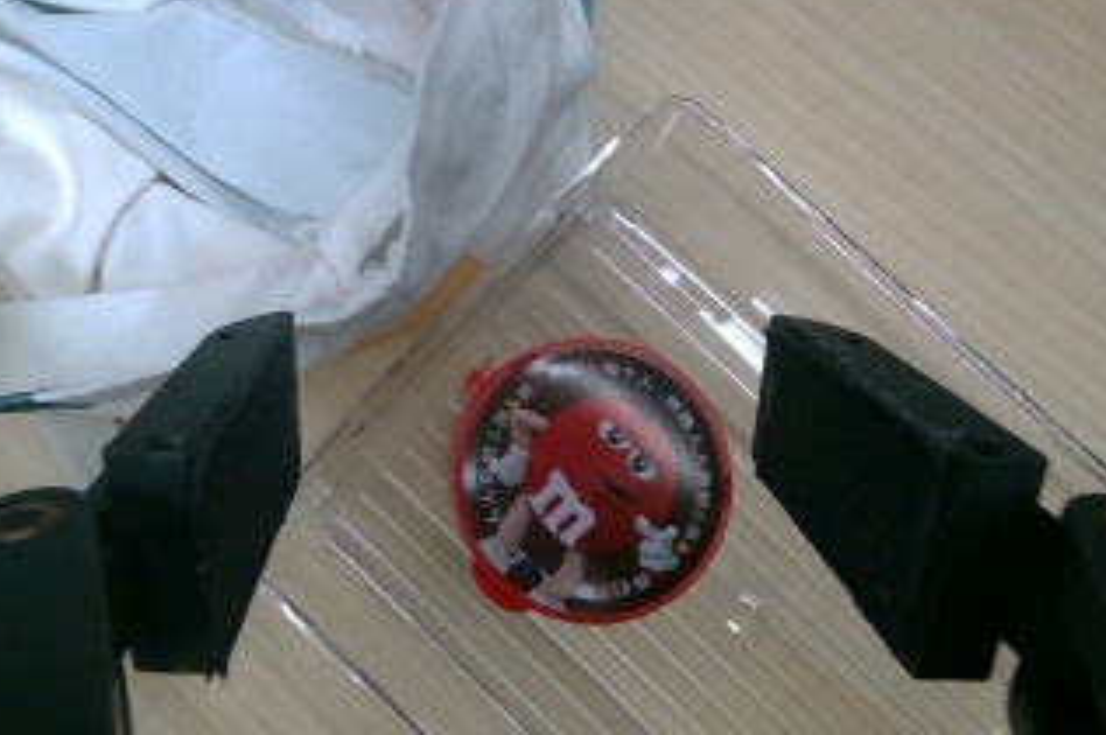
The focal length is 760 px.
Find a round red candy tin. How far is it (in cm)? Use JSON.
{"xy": [589, 446], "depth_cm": 17.1}
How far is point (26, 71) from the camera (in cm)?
24.5
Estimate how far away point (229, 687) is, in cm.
23.5
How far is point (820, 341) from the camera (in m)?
0.092
